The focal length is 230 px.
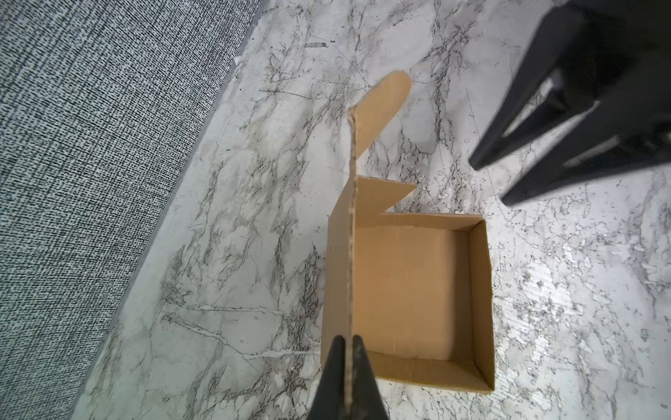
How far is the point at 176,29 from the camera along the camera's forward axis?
0.372 meters

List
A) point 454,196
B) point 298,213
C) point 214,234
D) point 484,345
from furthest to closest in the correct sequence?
1. point 214,234
2. point 298,213
3. point 454,196
4. point 484,345

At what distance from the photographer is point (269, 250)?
330 mm

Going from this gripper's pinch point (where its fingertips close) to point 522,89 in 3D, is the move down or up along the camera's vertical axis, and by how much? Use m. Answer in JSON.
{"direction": "up", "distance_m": 0.113}

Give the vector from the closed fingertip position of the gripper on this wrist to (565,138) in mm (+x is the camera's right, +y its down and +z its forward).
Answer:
(96, -81, 7)

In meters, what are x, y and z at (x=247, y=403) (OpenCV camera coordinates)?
(-0.119, 0.220, 0.290)

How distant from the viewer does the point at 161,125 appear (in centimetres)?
38.7

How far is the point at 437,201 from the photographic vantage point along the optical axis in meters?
0.296

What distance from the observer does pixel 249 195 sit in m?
0.358

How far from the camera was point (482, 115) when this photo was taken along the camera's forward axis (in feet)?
1.010

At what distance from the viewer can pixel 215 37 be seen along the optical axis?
0.423 m

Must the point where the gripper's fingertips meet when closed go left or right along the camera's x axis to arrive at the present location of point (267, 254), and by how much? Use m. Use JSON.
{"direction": "left", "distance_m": 0.106}

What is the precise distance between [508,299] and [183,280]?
0.429 metres

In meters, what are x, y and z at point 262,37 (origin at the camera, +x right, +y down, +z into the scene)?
(-0.148, -0.303, 0.431)

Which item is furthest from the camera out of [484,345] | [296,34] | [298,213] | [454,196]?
[296,34]

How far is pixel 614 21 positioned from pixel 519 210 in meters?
0.214

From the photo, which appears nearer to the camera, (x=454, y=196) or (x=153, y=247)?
(x=454, y=196)

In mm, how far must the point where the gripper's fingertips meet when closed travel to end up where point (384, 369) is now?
162

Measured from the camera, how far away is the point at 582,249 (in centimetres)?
25.2

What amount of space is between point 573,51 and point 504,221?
0.199 meters

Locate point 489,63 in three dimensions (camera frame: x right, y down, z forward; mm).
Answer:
(199, -193, 322)

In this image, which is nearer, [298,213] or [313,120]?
[298,213]

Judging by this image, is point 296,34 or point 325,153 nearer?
point 325,153

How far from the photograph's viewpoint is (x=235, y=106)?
1.336 ft

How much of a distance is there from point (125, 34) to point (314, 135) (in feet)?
0.931

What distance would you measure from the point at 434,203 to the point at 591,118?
20.2 centimetres

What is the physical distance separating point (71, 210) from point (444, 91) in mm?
536
